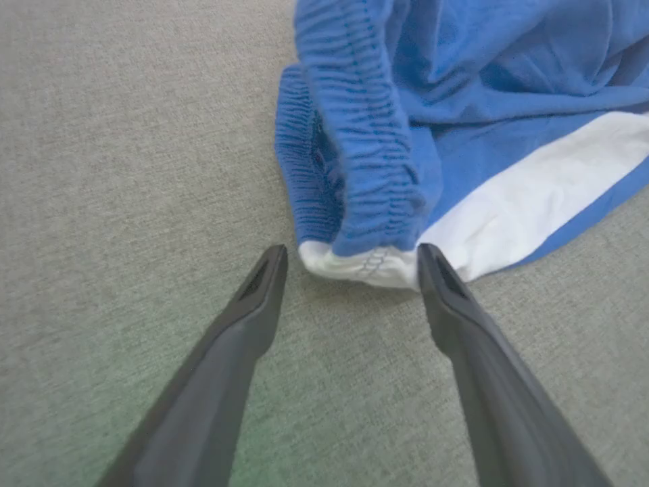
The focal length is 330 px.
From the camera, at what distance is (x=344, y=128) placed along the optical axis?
73mm

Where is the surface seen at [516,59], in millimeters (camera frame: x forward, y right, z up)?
(125, 78, 75)

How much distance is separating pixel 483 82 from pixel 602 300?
0.346 feet

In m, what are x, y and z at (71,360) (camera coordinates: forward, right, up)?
(0.099, -0.075, -0.035)

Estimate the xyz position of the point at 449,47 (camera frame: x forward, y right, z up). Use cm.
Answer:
(11.1, 4.4, 6.9)

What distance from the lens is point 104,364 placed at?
10.0 cm

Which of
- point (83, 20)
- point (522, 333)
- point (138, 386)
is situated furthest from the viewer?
point (83, 20)

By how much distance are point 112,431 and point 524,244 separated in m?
0.152

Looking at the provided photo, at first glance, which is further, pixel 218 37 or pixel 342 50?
pixel 218 37

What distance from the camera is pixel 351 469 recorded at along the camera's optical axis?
9.8cm

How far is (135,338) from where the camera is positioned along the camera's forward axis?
10.4cm

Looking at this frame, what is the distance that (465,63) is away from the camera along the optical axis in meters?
0.111

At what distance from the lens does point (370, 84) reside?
0.071 metres

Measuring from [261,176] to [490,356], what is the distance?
0.103 m

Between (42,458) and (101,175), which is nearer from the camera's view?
(42,458)

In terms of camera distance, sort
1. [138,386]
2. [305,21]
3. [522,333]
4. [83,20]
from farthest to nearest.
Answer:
[83,20]
[522,333]
[138,386]
[305,21]

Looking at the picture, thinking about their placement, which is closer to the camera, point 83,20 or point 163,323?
point 163,323

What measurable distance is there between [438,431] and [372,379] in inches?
1.04

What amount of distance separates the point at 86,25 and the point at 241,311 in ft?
0.629

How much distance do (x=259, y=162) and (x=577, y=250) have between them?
0.145 m

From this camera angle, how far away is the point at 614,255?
0.144 metres

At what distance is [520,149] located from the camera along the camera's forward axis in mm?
138

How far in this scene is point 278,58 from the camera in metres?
0.170
